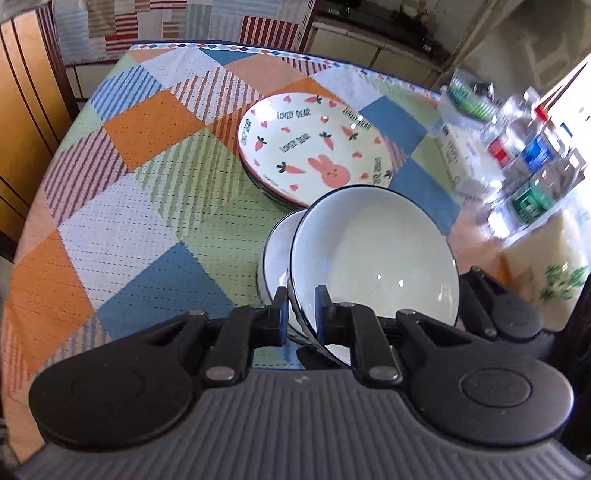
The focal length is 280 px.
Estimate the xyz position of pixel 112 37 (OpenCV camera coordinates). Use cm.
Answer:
(-88.9, -95.4, 83.8)

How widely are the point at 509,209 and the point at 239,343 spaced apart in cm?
47.8

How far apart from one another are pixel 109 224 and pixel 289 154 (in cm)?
23.3

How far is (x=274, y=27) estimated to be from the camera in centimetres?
96.1

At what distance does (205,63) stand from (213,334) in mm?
509

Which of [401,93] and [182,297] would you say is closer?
[182,297]

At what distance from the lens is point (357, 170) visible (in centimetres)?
34.9

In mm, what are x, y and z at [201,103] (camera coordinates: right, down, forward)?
(-146, -208, 372)

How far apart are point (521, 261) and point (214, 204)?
45.2 centimetres

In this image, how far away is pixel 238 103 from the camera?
389mm

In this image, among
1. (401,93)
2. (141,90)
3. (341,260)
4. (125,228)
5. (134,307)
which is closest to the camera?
(341,260)

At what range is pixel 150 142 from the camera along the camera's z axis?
0.322 metres

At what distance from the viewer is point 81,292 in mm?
224

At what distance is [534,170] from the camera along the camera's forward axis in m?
0.323

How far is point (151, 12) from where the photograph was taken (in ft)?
2.588

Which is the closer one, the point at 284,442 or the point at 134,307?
the point at 284,442

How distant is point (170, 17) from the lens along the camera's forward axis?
0.839 metres

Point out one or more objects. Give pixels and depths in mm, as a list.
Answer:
- patchwork tablecloth (148, 207): 285 mm
- tissue pack (456, 153): 406 mm
